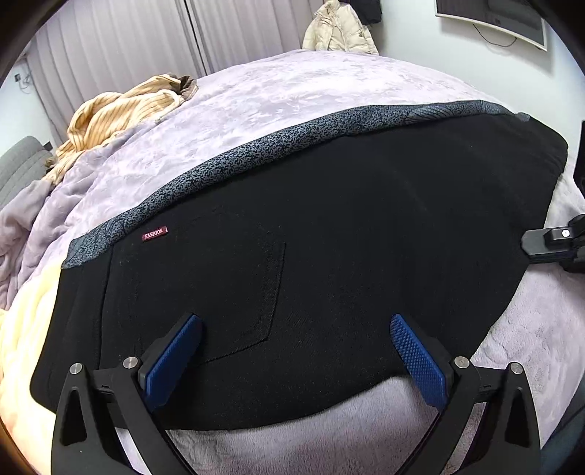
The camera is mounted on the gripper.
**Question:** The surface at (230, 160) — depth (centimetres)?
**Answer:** 17.3 cm

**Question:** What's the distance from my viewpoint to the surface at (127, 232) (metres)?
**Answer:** 0.159 m

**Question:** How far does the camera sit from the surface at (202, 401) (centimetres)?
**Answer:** 8.0 cm

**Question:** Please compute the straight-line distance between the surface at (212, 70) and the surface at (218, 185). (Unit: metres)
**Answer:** 1.781 m

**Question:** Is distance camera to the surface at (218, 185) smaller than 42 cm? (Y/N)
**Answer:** Y

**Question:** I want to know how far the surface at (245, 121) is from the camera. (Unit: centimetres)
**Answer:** 29.8 cm

